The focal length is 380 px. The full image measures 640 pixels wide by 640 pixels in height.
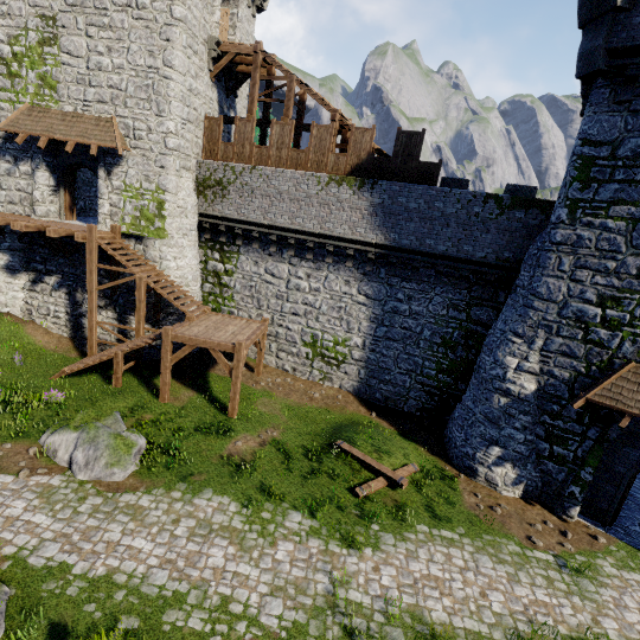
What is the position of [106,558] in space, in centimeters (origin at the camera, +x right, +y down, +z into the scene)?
(-515, 574, 881)

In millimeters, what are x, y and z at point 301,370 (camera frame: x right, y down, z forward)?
(-998, 2655, 19792)

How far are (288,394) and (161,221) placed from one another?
10153mm

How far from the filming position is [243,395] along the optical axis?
56.4 feet

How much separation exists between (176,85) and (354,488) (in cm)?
1776

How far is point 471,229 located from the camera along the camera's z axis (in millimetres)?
15362

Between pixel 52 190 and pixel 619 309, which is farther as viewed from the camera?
pixel 52 190

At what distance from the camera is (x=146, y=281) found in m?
16.6

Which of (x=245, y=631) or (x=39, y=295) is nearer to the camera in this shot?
(x=245, y=631)

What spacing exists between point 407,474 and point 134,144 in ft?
59.2

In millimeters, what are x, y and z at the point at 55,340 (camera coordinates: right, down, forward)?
(-13463, 1062, 18819)

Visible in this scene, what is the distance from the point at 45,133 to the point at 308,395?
16.7 meters

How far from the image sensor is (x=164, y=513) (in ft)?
34.1

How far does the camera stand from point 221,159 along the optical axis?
19402 millimetres

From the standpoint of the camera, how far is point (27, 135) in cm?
1686

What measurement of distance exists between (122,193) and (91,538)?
14572 millimetres

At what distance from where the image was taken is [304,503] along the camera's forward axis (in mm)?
11720

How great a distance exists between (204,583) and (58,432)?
719cm

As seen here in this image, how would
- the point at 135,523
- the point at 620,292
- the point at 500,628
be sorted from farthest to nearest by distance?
the point at 620,292 > the point at 135,523 > the point at 500,628

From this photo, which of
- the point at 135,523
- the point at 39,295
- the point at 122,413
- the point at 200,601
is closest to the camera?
the point at 200,601

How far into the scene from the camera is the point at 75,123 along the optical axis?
16771 millimetres

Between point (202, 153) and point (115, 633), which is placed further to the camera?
point (202, 153)

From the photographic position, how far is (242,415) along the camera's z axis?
15.6 m
